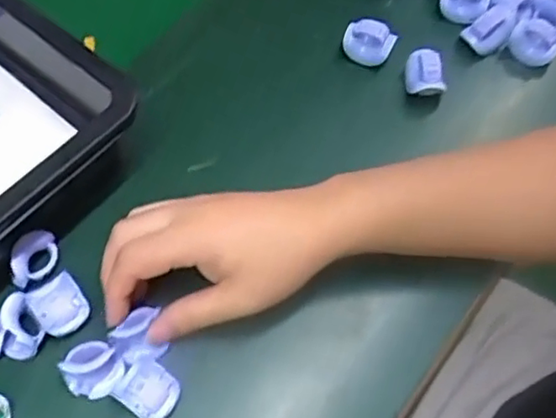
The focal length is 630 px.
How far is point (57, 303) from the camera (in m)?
0.406
